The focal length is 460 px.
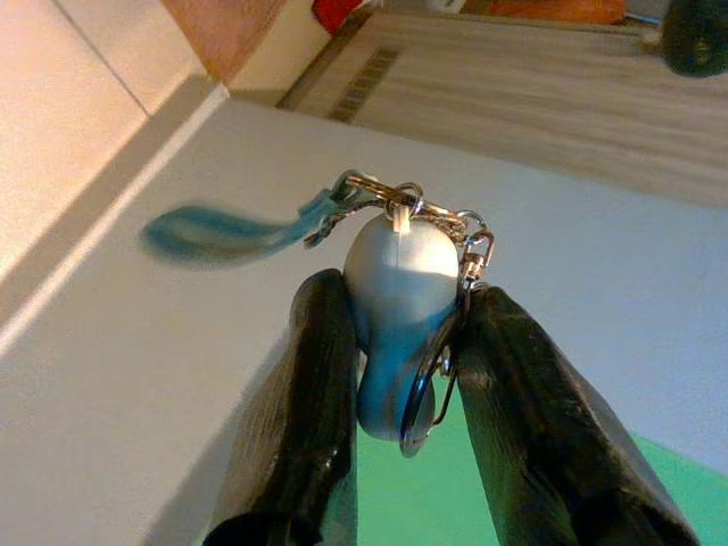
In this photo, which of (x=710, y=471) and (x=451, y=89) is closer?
(x=710, y=471)

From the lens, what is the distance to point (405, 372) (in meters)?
0.085

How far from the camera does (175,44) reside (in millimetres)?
790

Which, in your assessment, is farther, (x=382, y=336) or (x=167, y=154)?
(x=167, y=154)

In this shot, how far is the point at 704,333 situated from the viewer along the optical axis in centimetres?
44.8

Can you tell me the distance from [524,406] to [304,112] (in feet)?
3.273

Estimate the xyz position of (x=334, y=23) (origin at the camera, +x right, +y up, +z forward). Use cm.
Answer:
(-6.0, 57.2, 106.4)

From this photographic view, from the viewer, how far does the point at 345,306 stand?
0.085 m

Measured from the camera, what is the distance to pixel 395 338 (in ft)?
0.275

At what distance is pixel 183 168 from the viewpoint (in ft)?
2.585

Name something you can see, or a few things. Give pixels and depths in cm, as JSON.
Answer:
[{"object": "silver-blue fob", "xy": [386, 274], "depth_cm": 8.3}]

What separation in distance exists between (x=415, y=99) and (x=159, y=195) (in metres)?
0.516

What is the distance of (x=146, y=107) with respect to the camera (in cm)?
78.5

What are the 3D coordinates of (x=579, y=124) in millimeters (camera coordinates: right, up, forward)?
(384, 253, 798)

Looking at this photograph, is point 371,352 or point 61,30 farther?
point 61,30

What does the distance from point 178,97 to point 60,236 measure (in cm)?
31.1

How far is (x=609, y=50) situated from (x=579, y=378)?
0.999m

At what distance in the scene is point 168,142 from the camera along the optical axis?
79.0 cm
